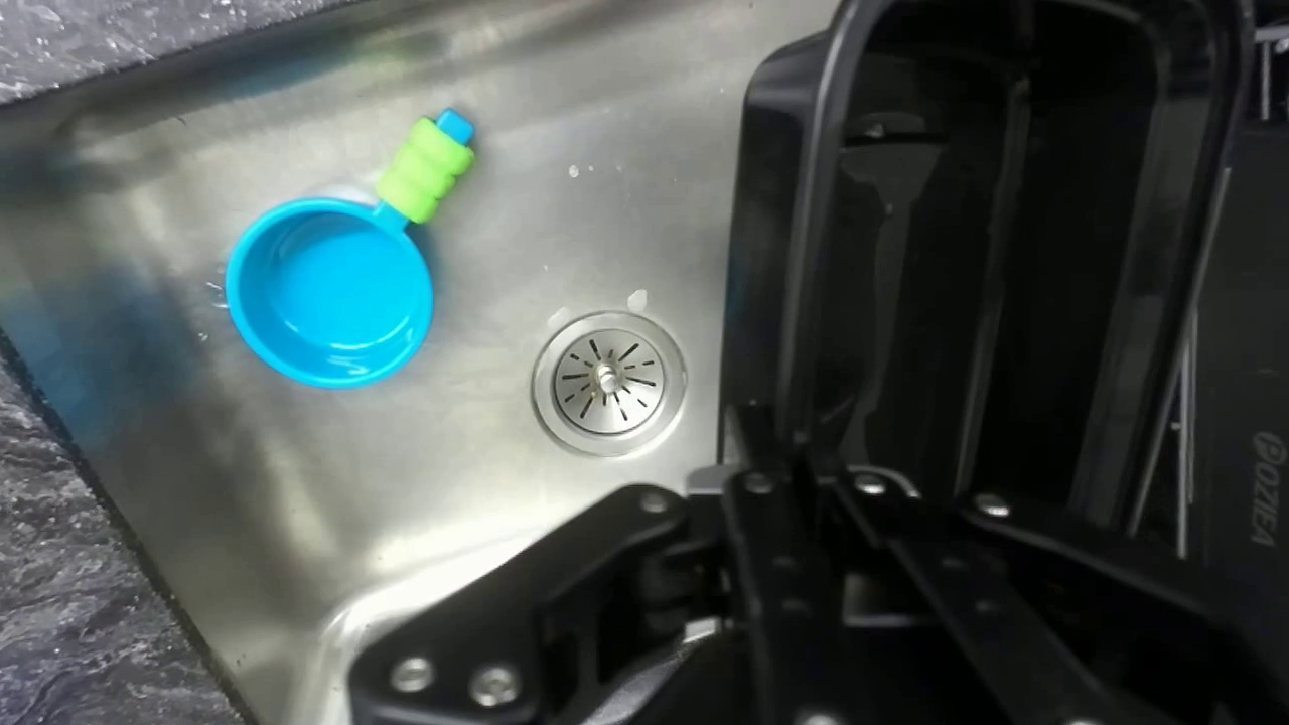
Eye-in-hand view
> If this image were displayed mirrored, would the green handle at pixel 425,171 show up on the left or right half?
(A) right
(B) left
A
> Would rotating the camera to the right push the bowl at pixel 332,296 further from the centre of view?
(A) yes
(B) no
A
